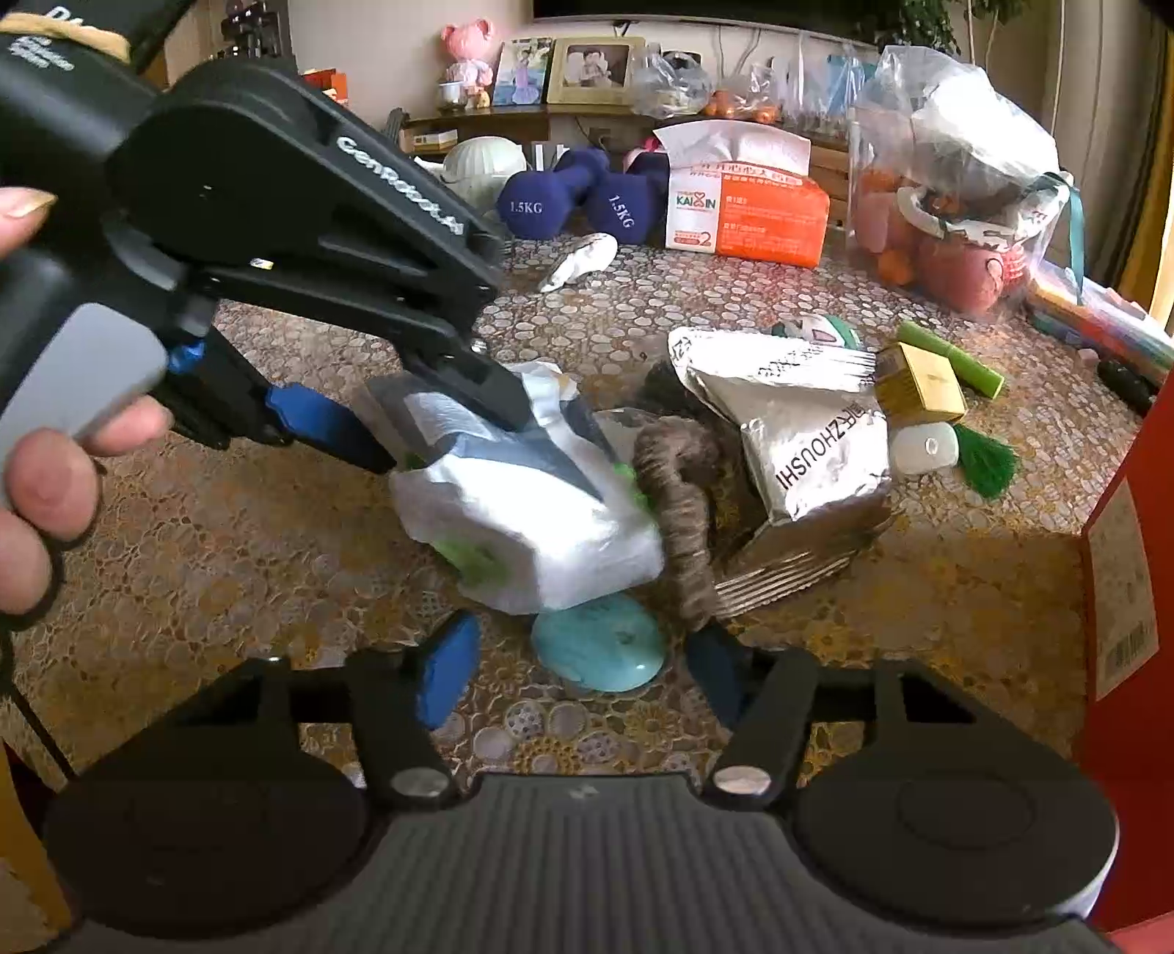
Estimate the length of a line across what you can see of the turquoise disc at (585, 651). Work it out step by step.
Actual size ~ 3.7 cm
Edge pixels: (540, 663), (663, 631)
Apparent size = sqrt((663 - 540)**2 + (663 - 631)**2) = 127 px
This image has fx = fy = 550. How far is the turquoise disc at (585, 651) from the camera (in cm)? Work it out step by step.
Distance = focal length * actual size / apparent size = 550 * 3.7 / 127 = 16.0 cm
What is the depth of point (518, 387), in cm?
15.4
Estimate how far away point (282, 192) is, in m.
0.08
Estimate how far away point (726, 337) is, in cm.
17.7
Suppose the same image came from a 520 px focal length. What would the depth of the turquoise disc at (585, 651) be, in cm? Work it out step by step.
Distance = focal length * actual size / apparent size = 520 * 3.7 / 127 = 15.1 cm
